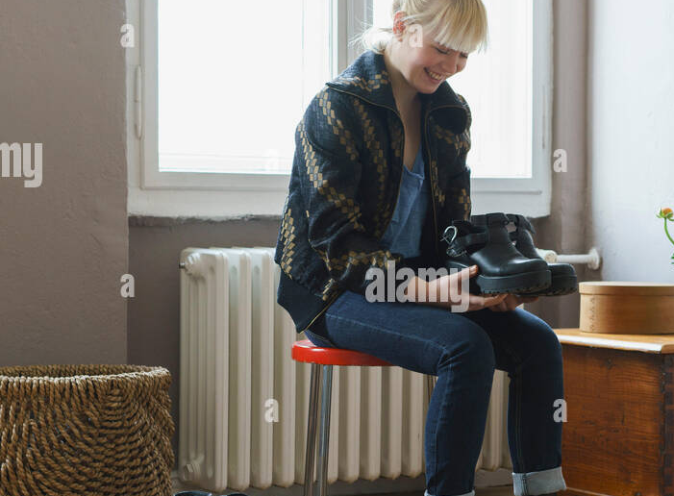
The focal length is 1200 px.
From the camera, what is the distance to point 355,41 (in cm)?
302

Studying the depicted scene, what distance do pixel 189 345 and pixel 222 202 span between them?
1.25 ft

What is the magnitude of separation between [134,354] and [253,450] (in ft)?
1.24

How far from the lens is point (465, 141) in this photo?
2.44m

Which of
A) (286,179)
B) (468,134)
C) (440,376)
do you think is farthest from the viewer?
(286,179)

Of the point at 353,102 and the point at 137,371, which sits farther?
the point at 137,371

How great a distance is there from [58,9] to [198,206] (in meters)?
0.56

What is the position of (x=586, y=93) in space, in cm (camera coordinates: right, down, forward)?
(72, -45, 349)

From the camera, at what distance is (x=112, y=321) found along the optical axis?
2.85m

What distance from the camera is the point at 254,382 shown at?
9.53ft

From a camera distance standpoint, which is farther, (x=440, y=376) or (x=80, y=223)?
(x=80, y=223)

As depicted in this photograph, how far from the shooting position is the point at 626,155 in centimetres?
332

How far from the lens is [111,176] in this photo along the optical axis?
9.38ft

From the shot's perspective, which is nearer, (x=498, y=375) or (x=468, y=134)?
(x=468, y=134)

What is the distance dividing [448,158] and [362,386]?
814 mm

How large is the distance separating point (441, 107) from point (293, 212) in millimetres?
364

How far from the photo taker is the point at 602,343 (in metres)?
2.68

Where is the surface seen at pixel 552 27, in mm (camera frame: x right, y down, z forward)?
(618, -632, 3468)

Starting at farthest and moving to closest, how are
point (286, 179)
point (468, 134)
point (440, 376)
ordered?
point (286, 179) → point (468, 134) → point (440, 376)

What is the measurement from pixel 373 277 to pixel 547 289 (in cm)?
32

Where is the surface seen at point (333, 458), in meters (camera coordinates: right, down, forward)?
(-0.01, 0.52, 2.96)

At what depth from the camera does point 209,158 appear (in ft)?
10.0

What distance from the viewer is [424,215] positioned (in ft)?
7.79
